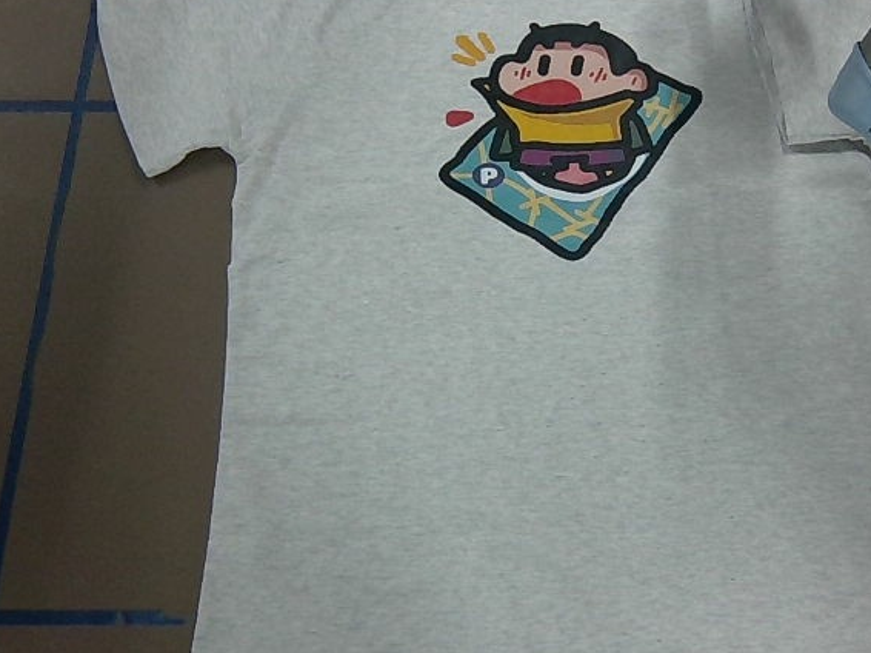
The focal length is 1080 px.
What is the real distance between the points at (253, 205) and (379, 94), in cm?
13.8
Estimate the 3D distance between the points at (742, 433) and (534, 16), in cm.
39.4
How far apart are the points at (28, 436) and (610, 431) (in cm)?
43.0
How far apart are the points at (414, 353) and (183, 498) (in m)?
0.196
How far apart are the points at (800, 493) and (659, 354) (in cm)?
14.5
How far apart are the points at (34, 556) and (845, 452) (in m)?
0.589
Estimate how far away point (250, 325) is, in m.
0.826
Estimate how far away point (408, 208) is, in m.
0.862
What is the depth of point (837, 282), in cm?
84.6
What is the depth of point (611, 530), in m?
0.778
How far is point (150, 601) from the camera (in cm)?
75.9
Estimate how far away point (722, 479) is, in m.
0.790
